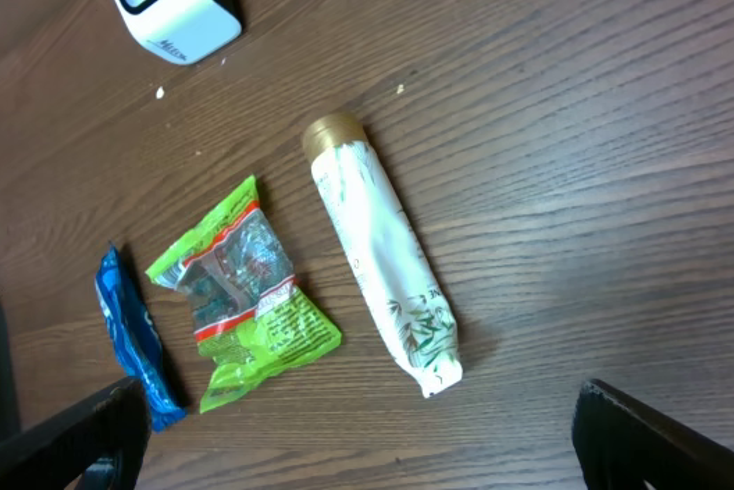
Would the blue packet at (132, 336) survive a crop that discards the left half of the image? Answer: no
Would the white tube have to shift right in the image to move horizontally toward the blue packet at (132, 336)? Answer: no
